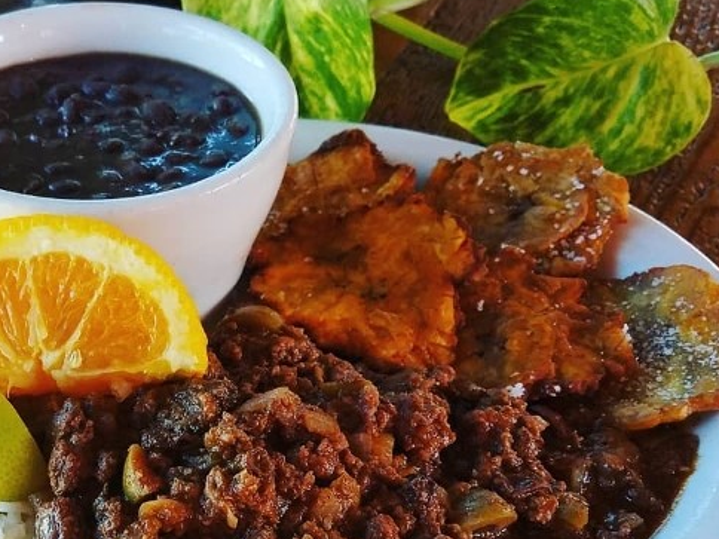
3 cm of clearance, enough for the fried plantain slice at (x=372, y=281)? No.
In this picture, how far from the camera is the ground beef? 36.5 cm.
